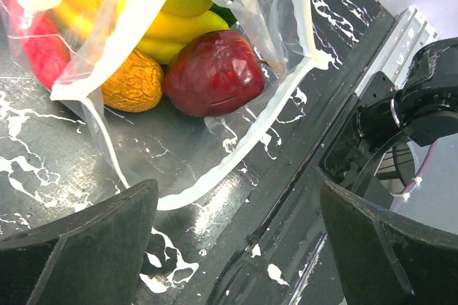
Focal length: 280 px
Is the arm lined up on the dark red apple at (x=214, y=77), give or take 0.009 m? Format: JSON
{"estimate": false}
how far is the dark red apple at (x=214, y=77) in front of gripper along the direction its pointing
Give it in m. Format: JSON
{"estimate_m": 0.095}
